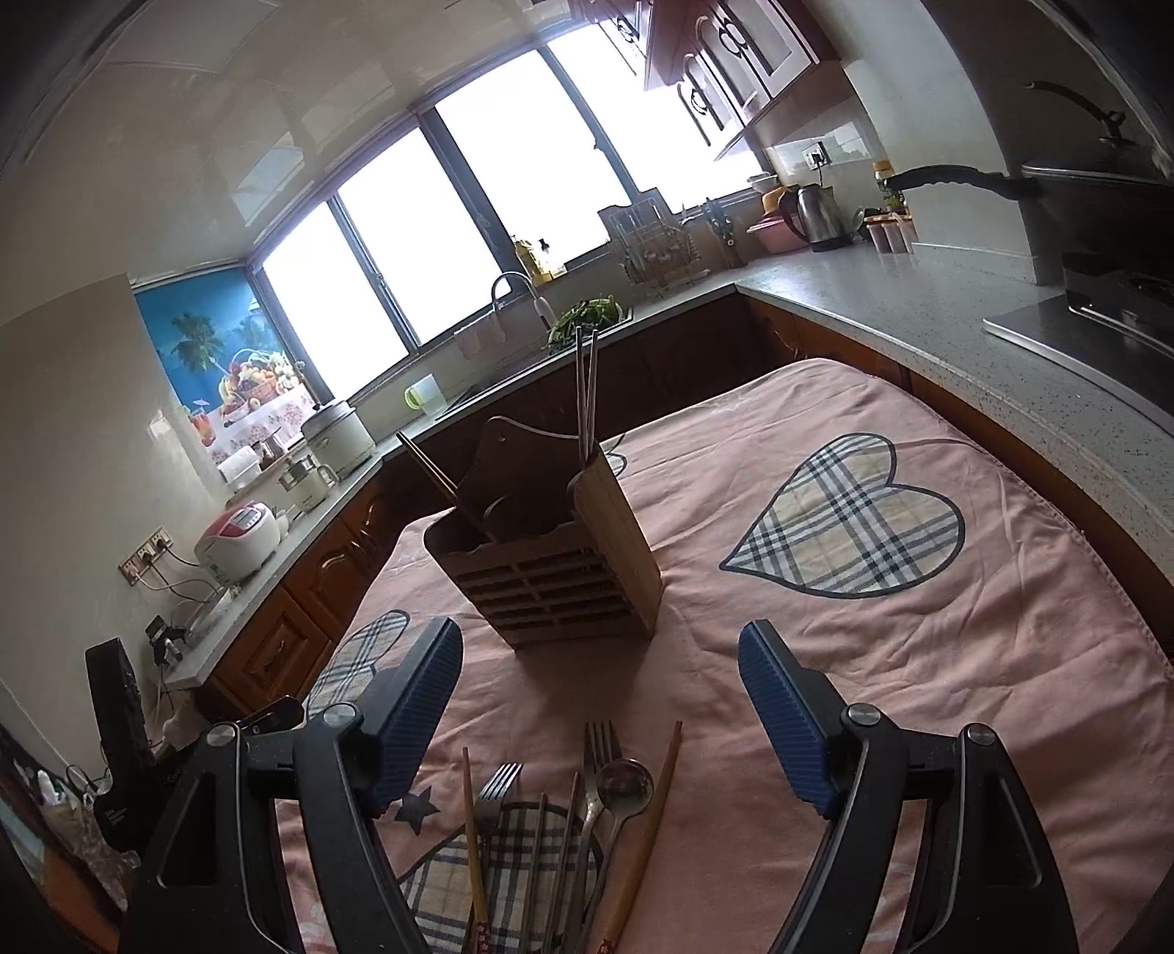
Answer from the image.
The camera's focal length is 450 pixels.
1. i wonder if the slatted wooden utensil holder seen at column 560, row 561 is wider than 10 cm
A: No
B: Yes
B
2. Give me the depth of the thin metal utensil seen at column 577, row 783.
A: 25.0 cm
B: 52.5 cm
A
3. What's the depth to the spoon seen at column 625, row 783?
A: 22.1 cm
B: 46.1 cm
A
